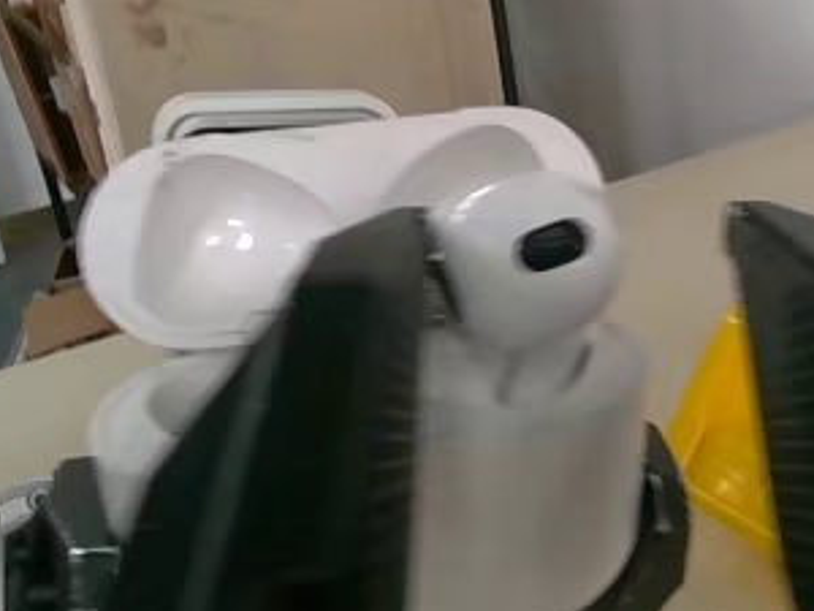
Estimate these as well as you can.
[request] What is the depth value of the case? Round it.
[reply] Approximately 11 centimetres.
[request] Does the earbuds have a width larger than 3 centimetres? (yes/no)
[reply] no
[request] What's the as-the-crow-flies distance from the case to the earbuds? Round it.
[reply] Roughly 3 centimetres.
